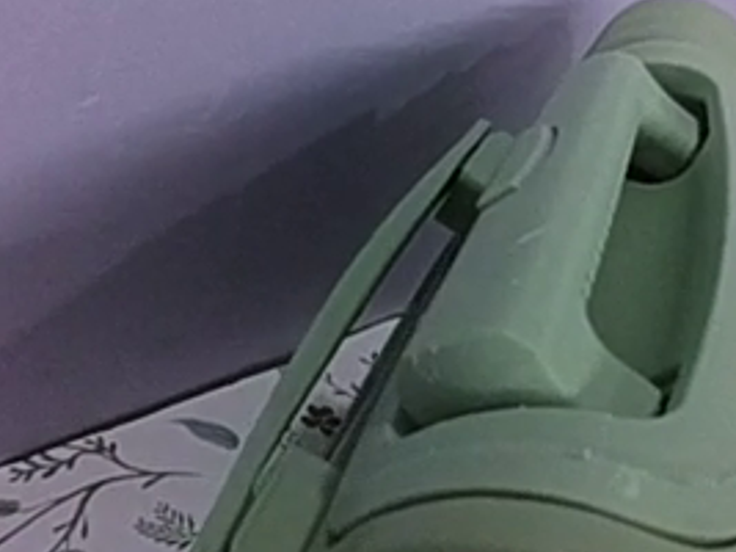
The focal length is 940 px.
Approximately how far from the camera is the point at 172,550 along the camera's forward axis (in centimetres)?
36.1

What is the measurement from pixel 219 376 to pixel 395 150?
0.439 feet

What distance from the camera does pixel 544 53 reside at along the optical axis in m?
0.41

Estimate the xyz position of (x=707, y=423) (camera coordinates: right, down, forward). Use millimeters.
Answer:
(56, 25, 147)

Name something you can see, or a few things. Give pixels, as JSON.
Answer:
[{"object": "green handle", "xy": [624, 274]}]

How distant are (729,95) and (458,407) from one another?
0.520 feet

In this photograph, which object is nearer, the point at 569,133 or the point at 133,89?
the point at 569,133

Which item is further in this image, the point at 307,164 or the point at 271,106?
the point at 307,164

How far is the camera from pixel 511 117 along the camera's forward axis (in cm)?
43.5

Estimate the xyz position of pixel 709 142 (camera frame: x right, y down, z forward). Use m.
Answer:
(0.093, -0.037, 0.244)

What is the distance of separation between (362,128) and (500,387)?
225mm

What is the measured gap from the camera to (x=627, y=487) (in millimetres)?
129

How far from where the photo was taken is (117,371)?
0.37 metres

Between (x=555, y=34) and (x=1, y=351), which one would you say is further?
(x=555, y=34)

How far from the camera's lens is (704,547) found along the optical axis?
0.416ft

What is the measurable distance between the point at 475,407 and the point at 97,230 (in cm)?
18.9

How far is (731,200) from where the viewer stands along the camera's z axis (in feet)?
0.69

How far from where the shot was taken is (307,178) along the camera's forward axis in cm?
36.5
